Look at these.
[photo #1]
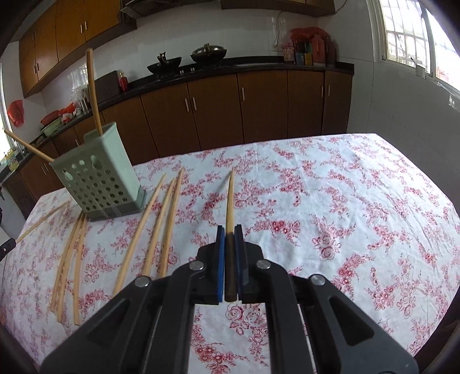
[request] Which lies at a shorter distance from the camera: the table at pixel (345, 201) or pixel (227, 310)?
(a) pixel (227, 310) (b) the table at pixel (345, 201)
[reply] (a)
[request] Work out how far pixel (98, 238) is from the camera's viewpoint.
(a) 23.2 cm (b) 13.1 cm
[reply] (a)
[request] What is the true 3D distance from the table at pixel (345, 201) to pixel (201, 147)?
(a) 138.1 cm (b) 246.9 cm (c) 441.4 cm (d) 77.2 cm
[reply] (a)
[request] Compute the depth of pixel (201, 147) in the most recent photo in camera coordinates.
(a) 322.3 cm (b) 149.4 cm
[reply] (b)
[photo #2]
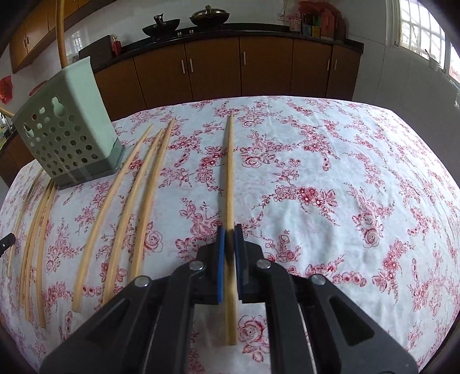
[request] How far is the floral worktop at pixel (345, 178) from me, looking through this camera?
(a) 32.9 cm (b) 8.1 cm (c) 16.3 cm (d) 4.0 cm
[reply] (c)
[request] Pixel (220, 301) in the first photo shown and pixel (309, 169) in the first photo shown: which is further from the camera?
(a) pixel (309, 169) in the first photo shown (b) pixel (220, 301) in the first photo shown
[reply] (a)
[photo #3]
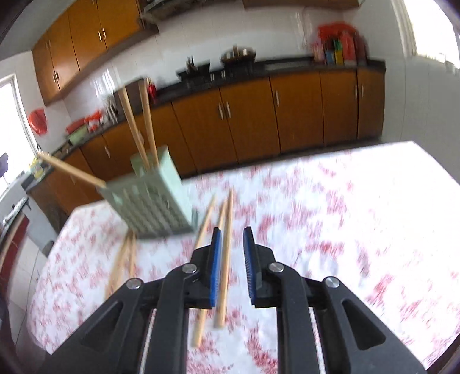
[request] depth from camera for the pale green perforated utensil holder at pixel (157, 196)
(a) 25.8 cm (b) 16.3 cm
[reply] (a)
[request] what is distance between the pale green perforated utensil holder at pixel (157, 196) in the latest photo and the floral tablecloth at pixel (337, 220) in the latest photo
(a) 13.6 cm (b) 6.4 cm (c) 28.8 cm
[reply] (c)
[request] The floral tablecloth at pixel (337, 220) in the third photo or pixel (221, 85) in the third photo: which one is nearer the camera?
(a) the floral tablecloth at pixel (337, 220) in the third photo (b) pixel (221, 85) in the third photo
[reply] (a)
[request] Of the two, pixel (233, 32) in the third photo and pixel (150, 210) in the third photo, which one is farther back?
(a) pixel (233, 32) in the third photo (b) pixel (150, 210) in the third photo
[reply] (a)
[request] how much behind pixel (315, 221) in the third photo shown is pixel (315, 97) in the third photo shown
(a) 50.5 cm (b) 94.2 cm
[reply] (b)
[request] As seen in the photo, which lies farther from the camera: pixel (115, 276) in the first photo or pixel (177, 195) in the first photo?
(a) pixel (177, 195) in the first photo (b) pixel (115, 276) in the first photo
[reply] (a)
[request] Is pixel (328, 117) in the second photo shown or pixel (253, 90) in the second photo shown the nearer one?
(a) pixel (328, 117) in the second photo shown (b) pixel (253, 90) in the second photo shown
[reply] (a)
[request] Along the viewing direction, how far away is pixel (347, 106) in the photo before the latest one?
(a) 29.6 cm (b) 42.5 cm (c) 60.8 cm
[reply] (a)
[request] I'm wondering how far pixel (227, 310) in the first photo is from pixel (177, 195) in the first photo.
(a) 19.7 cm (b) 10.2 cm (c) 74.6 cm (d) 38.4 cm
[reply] (a)
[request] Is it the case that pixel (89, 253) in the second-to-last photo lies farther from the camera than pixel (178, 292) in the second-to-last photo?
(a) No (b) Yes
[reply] (b)
